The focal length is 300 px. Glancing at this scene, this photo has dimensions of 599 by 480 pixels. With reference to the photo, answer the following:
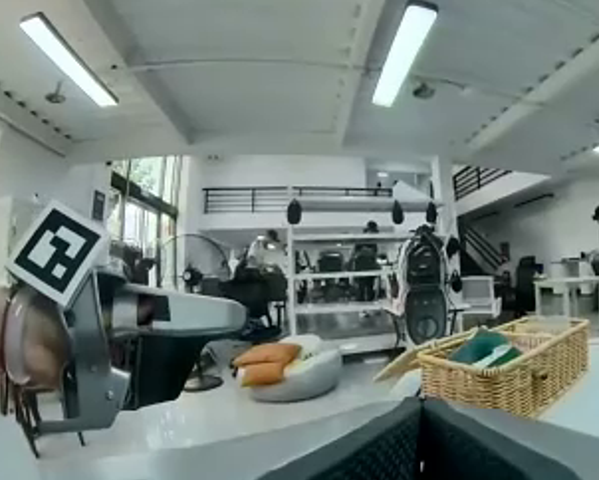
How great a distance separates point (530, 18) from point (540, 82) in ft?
3.23

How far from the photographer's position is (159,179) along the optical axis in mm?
7725

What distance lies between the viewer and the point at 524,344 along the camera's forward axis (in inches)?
13.89

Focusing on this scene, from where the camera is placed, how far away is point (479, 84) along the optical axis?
254.3 centimetres

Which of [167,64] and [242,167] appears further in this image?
[242,167]

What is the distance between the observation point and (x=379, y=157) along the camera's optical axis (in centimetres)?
412.6

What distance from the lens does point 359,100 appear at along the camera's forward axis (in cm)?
323.9

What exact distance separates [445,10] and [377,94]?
0.90m

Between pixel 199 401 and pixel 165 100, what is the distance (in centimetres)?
300.1

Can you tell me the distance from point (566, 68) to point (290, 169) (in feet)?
19.05

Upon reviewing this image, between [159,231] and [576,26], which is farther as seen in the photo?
[159,231]

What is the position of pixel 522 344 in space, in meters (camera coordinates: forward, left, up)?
(0.356, -0.333, -0.168)

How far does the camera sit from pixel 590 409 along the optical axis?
22.5cm

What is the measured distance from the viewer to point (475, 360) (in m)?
0.34

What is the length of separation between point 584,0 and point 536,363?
8.992ft

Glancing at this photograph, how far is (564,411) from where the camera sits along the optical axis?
24.6cm

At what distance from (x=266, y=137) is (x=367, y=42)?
7.540 feet

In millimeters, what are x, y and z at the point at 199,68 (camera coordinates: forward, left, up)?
(2883, 1065, 1632)

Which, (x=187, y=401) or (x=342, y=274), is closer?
(x=187, y=401)

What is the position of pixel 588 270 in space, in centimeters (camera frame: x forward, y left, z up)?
(352.6, -489.7, -52.9)

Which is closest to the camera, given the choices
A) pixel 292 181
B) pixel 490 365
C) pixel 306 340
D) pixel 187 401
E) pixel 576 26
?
pixel 490 365

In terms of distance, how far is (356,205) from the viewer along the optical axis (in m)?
3.62

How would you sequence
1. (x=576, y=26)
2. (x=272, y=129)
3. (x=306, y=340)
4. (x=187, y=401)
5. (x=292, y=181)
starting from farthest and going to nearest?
(x=292, y=181) → (x=272, y=129) → (x=306, y=340) → (x=187, y=401) → (x=576, y=26)
